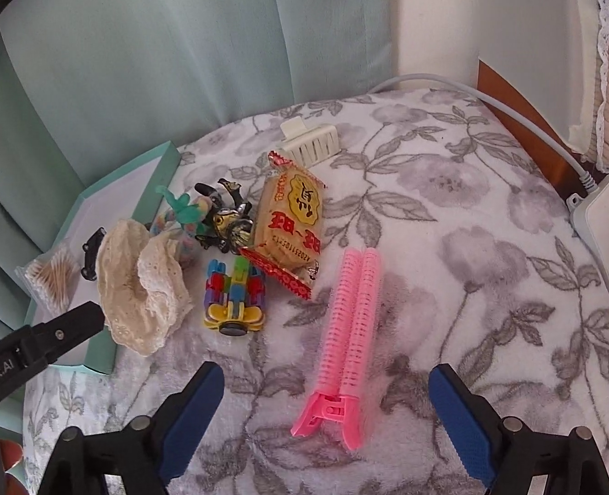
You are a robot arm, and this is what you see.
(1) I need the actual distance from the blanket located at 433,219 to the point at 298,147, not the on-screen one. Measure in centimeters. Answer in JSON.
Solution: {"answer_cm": 12.7}
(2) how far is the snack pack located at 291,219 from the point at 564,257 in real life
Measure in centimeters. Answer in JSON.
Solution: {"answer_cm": 19.4}
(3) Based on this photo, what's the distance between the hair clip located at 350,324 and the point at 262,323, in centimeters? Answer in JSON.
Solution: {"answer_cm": 5.6}
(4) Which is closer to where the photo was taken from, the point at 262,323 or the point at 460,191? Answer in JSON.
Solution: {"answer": "point at 262,323"}
